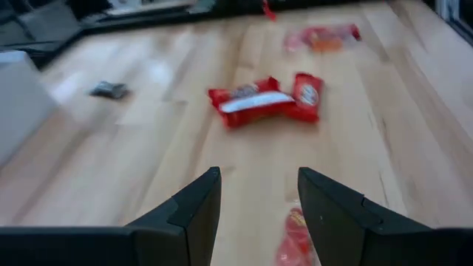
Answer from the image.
Is the gripper pointing at the small orange-red candy at pixel [297, 236] tightly enough, meaning within 4 cm? Answer yes or no. Answer: No
Moving forward 2 cm along where it's aimed, does the hand stay short of the small orange-red candy at pixel [297, 236]? Answer yes or no. Answer: Yes
